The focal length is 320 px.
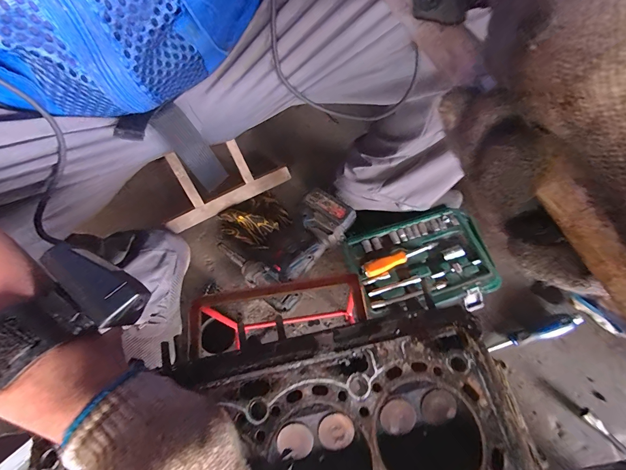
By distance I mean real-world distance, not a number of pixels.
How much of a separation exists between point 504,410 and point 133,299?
0.26m

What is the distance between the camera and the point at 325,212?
23.64 inches

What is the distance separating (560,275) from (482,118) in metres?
0.07

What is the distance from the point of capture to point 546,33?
0.10 metres

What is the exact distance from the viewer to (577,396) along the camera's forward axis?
50.0 cm

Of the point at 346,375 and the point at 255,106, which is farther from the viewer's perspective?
the point at 255,106

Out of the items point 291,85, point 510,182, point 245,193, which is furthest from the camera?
point 245,193

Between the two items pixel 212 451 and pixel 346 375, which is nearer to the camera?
pixel 212 451

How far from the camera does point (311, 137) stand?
2.512 feet

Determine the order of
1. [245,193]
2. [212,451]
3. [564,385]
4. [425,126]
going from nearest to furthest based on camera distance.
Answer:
[212,451] < [425,126] < [564,385] < [245,193]

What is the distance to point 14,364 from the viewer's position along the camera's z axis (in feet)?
0.57

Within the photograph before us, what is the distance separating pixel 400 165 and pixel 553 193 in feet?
1.25

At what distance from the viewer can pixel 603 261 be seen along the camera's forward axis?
0.10 metres

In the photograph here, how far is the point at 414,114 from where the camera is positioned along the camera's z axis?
1.300ft

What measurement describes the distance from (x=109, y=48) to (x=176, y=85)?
5.8 cm

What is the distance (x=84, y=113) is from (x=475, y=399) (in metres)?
0.39

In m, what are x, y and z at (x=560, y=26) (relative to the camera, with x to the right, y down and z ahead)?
(0.076, -0.064, 0.097)

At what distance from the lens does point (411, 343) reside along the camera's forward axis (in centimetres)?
24.0

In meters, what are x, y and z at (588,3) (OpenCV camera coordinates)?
(0.082, -0.069, 0.094)

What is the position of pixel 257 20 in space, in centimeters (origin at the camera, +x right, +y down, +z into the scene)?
(-5.2, -20.2, 29.7)

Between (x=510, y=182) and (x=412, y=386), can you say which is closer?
(x=510, y=182)

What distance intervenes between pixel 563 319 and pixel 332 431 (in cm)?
49.6

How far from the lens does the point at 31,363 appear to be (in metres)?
0.18
